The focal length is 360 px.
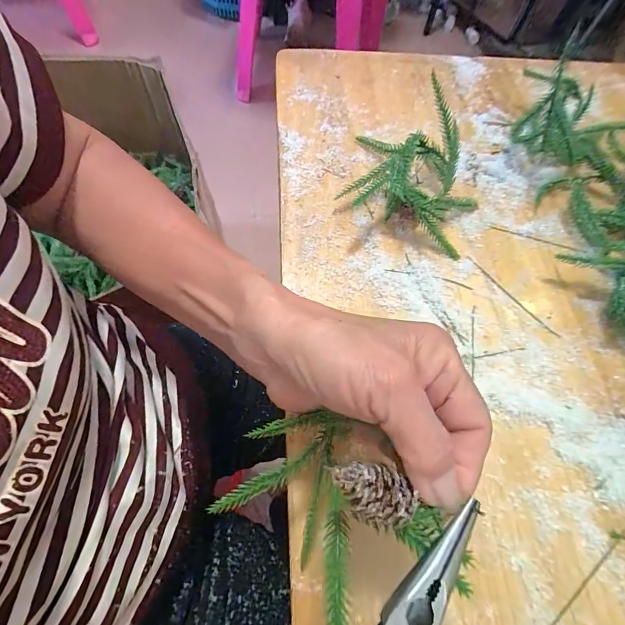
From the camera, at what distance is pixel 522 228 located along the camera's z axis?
0.327m

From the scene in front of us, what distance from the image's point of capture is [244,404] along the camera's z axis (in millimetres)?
438

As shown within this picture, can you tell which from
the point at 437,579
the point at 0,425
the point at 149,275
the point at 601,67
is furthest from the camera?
the point at 601,67

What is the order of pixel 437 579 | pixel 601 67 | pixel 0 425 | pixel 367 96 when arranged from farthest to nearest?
1. pixel 601 67
2. pixel 367 96
3. pixel 0 425
4. pixel 437 579

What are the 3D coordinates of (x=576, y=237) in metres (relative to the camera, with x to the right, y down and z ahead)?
(0.238, -0.068, 0.326)

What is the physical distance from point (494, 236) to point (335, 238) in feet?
0.471

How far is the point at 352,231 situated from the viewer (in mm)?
313

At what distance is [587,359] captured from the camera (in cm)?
28.0

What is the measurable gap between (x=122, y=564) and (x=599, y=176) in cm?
51.6

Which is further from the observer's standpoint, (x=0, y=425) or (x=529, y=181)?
(x=529, y=181)

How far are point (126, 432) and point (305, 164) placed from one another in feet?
0.898

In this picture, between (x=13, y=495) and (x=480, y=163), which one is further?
(x=480, y=163)

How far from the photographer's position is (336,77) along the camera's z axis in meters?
0.394

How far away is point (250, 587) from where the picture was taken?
36.4 cm

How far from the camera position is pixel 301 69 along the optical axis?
40.4 centimetres

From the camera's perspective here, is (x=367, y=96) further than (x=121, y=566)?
Yes

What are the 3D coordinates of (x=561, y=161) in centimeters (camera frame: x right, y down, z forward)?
(24.6, -14.9, 35.8)

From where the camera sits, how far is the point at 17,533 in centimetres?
17.9

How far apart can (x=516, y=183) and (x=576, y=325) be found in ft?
0.482

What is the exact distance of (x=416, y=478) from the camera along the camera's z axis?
0.466 feet

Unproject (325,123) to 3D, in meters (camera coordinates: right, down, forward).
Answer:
(0.014, -0.192, 0.368)

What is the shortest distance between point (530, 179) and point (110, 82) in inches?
35.38

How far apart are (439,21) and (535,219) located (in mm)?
1882
